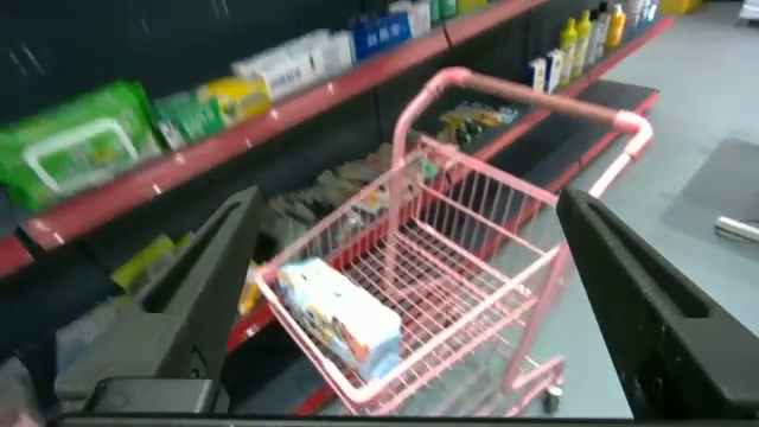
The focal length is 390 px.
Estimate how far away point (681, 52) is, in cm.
234.0
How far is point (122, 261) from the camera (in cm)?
90.9
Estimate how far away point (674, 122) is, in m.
1.900
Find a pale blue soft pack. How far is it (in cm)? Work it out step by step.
Pixel: (338, 312)
Edges: (319, 339), (362, 288)
Span in the image = √((362 - 319)² + (339 - 288)²) = 67 px
Physical span ≈ 11.1 cm
Distance = focal length × physical span / span in the image = 390 × 11.1 / 67 = 64.6 cm
